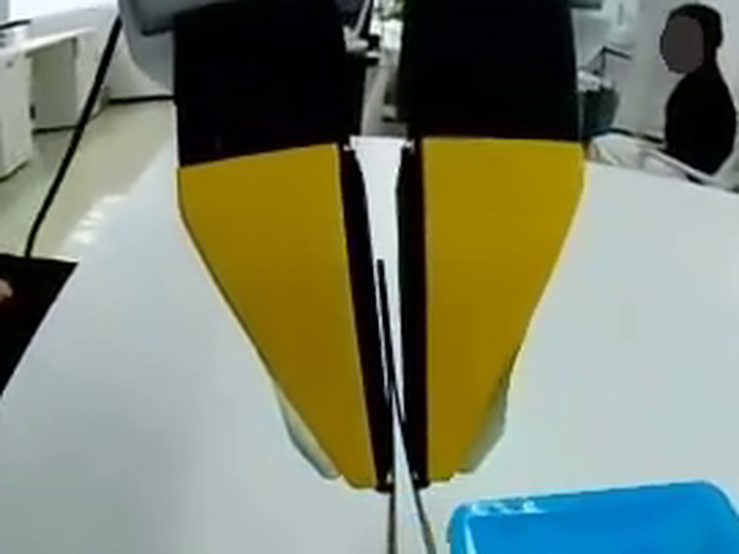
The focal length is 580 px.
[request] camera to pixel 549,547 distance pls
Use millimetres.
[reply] 195
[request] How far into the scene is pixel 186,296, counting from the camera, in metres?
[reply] 0.395
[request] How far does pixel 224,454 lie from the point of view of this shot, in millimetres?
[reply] 266
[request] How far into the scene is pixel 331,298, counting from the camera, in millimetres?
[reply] 73
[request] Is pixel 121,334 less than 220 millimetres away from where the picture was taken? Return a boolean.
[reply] false
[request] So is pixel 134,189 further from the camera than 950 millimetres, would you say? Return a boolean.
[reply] false
